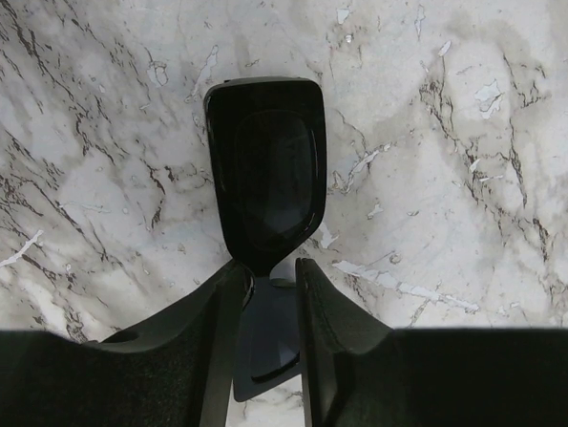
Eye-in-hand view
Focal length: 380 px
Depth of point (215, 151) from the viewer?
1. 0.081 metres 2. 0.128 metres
2.
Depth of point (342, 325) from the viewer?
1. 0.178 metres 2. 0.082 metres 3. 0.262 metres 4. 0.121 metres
2.
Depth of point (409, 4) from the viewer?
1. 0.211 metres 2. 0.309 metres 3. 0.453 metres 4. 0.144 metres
4.
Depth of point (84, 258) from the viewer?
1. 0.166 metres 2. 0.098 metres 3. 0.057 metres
1.
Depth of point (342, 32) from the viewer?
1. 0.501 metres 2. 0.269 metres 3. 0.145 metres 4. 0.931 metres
3.
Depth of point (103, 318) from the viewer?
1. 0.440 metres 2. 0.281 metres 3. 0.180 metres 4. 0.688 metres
3.
